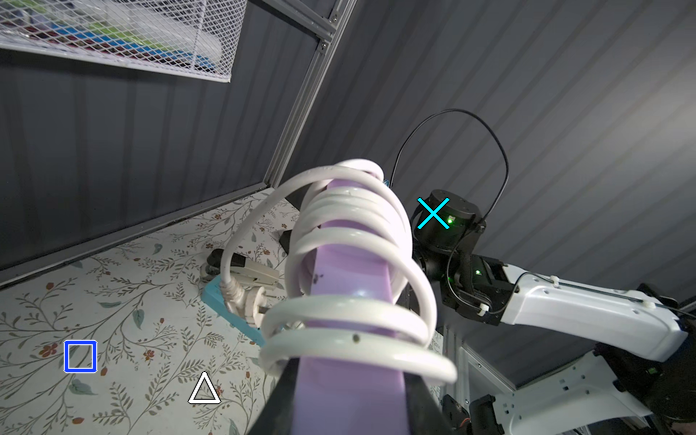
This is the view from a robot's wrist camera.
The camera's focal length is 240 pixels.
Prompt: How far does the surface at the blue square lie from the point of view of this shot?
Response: approximately 324 mm

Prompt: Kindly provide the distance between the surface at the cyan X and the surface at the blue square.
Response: approximately 494 mm

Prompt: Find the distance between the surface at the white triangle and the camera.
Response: approximately 370 mm

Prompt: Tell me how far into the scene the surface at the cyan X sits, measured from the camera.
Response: approximately 294 mm

